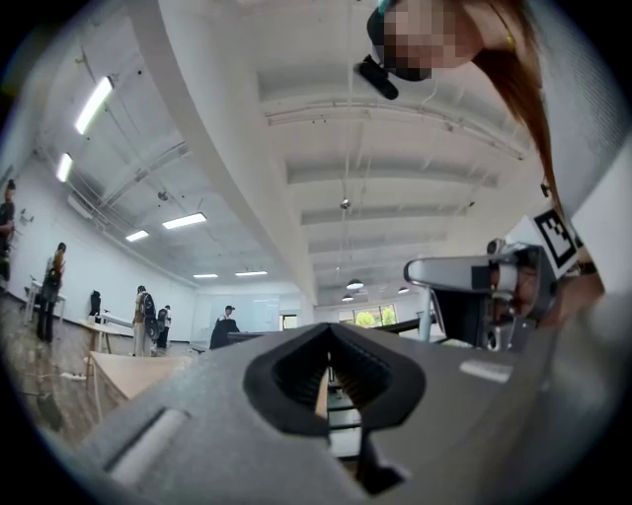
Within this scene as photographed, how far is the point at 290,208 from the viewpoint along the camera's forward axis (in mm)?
2858

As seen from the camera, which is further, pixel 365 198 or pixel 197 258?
pixel 197 258

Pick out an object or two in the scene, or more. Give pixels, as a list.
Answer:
- table [119,370]

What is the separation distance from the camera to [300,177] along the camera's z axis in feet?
8.071

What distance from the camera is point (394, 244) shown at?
15.163 feet

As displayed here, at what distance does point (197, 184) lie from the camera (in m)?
2.355

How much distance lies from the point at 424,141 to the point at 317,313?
584.7 centimetres

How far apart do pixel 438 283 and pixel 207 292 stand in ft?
21.369

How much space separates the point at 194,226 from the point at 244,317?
127.90 inches

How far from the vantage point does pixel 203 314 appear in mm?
4280

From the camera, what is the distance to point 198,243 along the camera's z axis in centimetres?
398.5

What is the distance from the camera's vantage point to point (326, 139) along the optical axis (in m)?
1.944

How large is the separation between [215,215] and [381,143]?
385.8 centimetres

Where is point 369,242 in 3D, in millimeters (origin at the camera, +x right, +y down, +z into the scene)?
(1647, -278, 4715)

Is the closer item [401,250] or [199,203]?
[199,203]

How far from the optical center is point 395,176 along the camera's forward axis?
2.397m

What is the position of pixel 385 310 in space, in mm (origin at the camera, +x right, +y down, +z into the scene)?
(2674, 2416, 5497)
